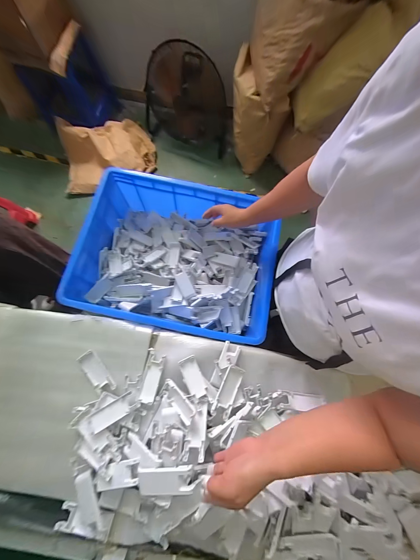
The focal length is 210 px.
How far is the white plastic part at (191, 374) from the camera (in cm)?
47.0
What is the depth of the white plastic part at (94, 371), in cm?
48.5
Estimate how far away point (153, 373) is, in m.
0.472
